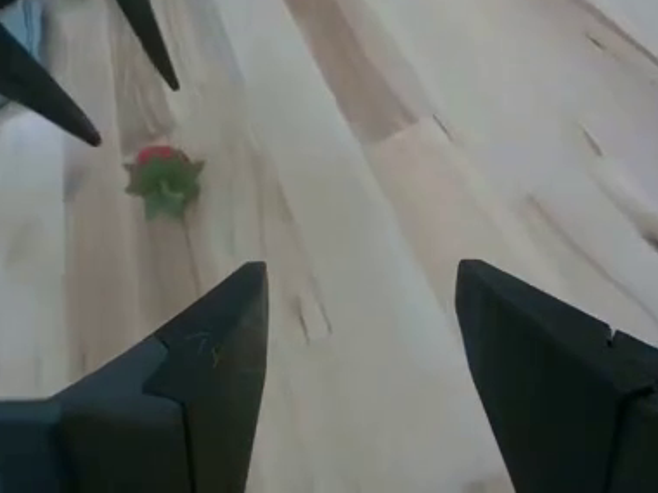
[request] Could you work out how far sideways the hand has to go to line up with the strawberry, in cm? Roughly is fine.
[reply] 8 left
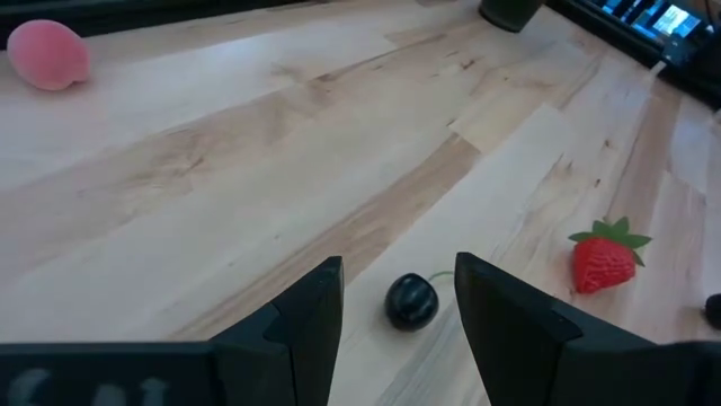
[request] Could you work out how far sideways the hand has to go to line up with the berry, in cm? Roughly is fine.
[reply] 1 right
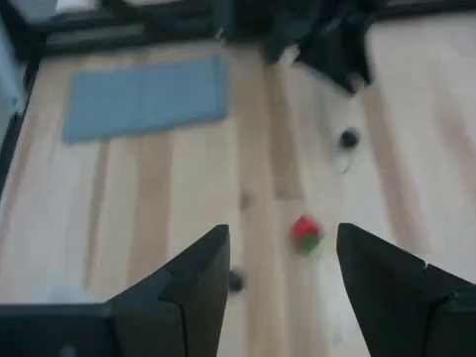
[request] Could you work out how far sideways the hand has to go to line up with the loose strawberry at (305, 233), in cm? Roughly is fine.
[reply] 5 right
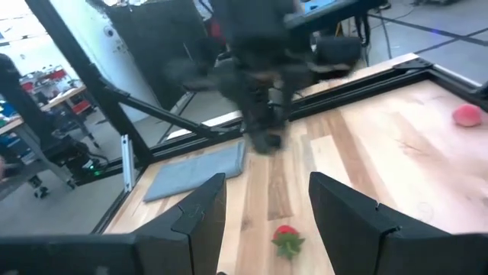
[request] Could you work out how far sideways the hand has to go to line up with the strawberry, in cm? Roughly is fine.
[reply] 4 right
